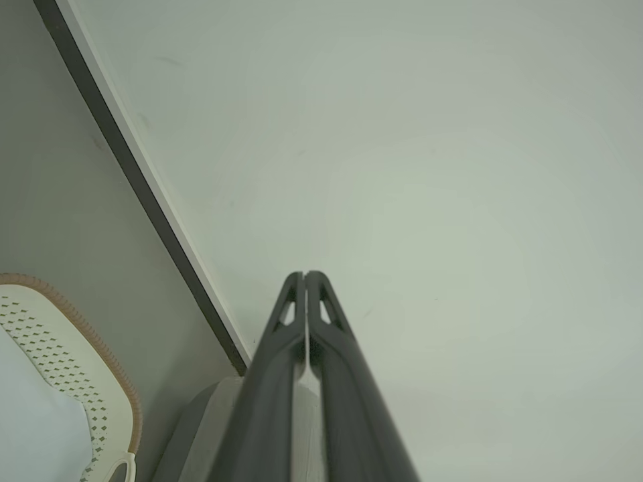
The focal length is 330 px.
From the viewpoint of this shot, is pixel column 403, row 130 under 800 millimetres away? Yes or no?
yes
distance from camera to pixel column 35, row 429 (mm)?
365
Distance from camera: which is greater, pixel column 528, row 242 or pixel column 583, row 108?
pixel column 528, row 242
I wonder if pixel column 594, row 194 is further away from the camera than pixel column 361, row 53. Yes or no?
yes
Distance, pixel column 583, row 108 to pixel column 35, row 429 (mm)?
948
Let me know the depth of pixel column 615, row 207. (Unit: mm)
655
